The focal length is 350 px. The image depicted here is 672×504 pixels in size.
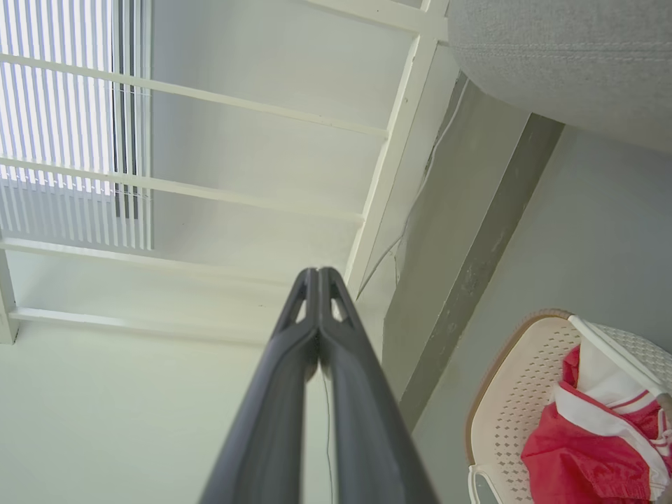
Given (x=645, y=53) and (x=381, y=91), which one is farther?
(x=381, y=91)

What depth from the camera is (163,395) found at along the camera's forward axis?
84.6cm

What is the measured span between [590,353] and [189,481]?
89.4 centimetres

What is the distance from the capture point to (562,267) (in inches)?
21.04

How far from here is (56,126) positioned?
62.7 cm

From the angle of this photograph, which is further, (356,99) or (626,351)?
(356,99)

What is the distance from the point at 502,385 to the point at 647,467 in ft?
0.562

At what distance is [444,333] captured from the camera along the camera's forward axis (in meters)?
0.797

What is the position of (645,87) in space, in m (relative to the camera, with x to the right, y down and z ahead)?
(0.164, -0.087, 0.187)

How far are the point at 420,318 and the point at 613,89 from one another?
665mm

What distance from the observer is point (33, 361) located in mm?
759

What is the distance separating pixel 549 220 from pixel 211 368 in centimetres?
84.3

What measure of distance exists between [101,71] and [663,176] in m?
0.859

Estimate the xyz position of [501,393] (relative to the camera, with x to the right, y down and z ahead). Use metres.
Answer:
(0.239, 0.205, 0.511)

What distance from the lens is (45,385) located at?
2.471 feet

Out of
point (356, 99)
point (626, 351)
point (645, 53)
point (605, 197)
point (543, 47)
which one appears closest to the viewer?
point (645, 53)

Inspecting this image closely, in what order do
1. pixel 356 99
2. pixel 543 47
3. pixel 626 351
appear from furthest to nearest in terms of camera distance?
pixel 356 99, pixel 626 351, pixel 543 47

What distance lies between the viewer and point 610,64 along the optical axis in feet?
0.635

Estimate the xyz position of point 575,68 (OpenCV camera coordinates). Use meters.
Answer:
(0.149, -0.114, 0.219)

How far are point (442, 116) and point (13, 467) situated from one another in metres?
1.248

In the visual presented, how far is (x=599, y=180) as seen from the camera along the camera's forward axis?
1.623 ft

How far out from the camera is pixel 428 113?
823 mm

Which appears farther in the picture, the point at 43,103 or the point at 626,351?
the point at 43,103
